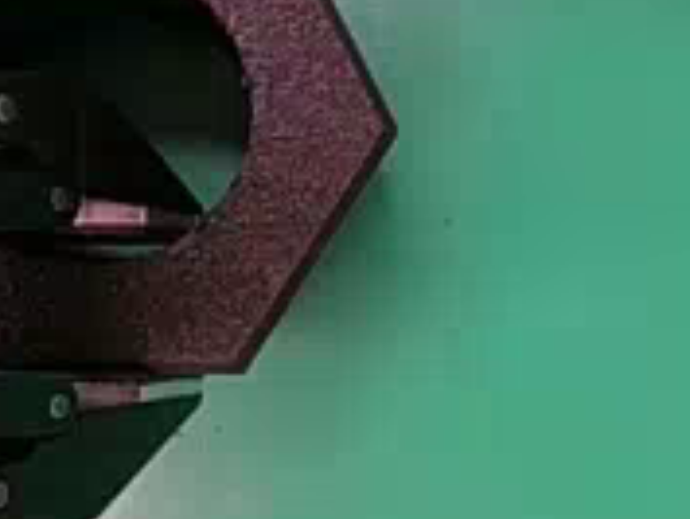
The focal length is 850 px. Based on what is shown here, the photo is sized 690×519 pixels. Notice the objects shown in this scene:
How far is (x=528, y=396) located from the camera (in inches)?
8.09

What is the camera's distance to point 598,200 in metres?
0.20

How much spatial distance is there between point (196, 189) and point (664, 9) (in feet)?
0.40

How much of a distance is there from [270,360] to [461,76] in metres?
0.08

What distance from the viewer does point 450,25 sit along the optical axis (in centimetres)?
20.5

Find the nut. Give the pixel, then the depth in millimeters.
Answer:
[317,119], 142 millimeters

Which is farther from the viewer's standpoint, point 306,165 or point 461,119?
point 461,119

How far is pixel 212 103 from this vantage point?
197 millimetres

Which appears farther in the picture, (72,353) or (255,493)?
(255,493)

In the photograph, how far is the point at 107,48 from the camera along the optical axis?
0.20 meters

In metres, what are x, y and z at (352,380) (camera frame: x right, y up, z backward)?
(0.002, -0.029, -0.205)

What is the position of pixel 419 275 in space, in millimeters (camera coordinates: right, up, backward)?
(18, -4, -205)

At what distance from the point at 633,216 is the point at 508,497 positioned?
0.08 metres

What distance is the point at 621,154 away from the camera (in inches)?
8.08

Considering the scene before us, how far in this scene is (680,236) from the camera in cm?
20.6

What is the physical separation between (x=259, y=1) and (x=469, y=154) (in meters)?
0.08

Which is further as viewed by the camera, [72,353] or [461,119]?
[461,119]

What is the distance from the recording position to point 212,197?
0.20 m
